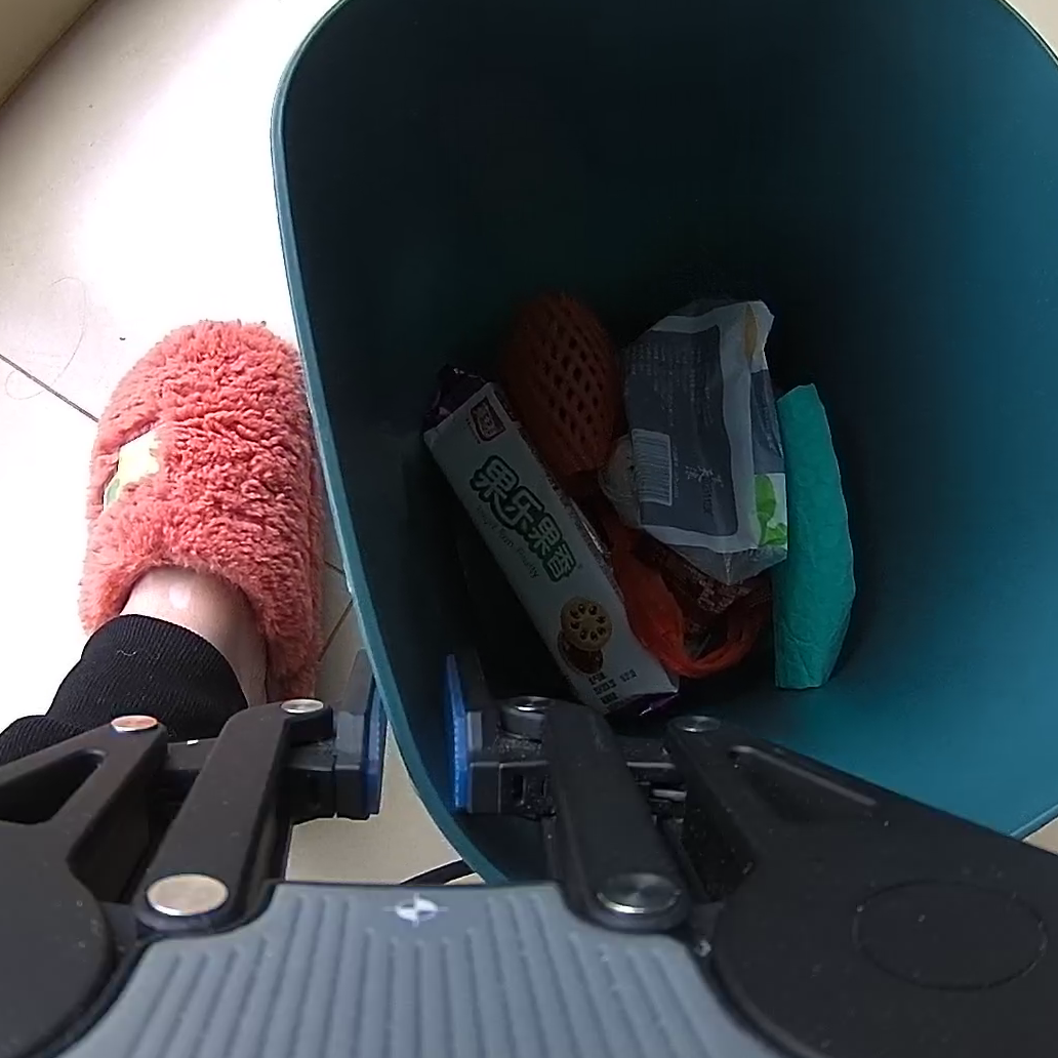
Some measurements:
Measured across, the biscuit box comes to 45 mm.
The fuzzy coral slipper at 202,456 lies at a distance from the biscuit box at 537,535 of about 165 mm.
From one end to the other, the biscuit box is roughly 176 mm.
The 3D distance between the teal trash bin at 640,119 and the teal cloth at 817,572 comes to 205 mm.
From where the picture was taken, the teal cloth is about 306 mm away.
The camera is separated from the biscuit box by 360 mm.
